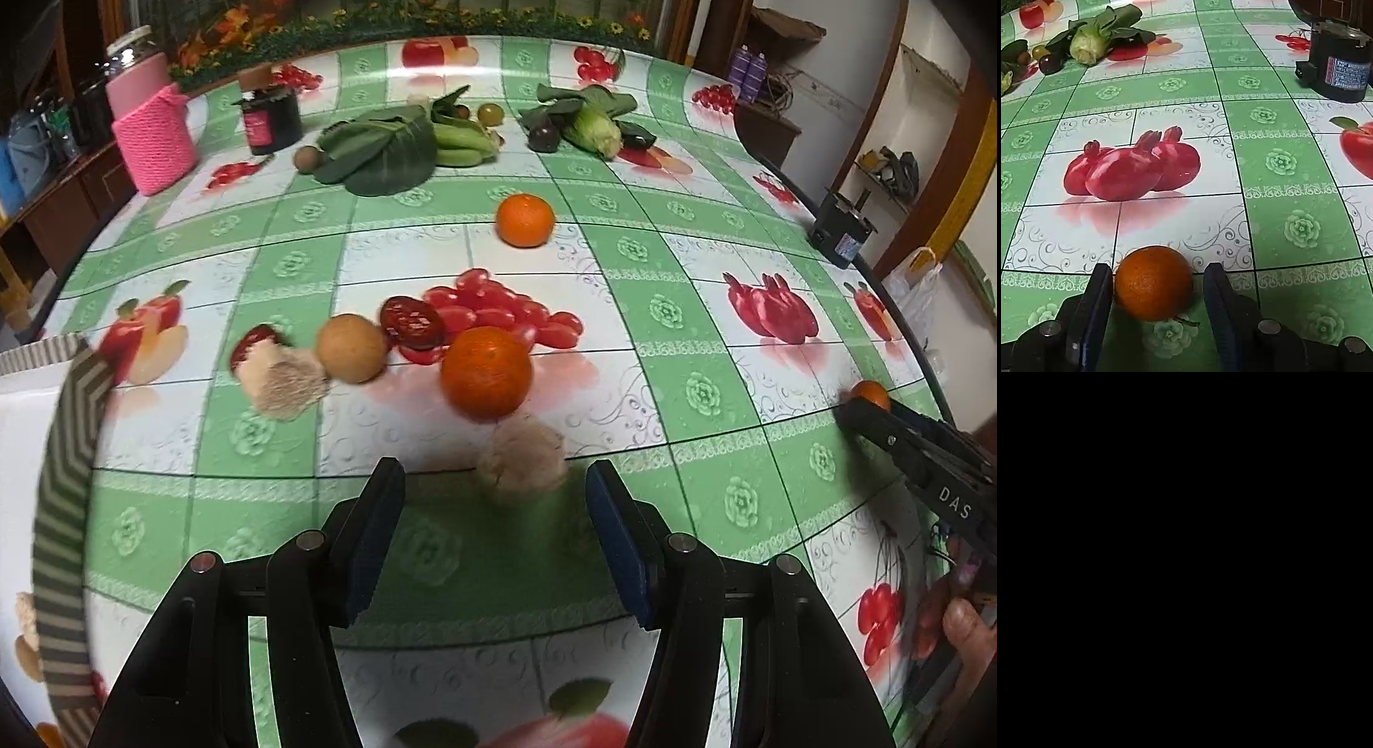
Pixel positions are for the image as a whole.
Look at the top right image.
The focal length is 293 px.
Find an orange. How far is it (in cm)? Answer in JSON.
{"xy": [1153, 282], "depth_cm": 10.3}
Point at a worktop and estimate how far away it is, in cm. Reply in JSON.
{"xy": [1303, 194], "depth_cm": 14.8}
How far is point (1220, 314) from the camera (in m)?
0.09
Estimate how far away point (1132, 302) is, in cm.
10.4
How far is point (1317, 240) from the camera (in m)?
0.13
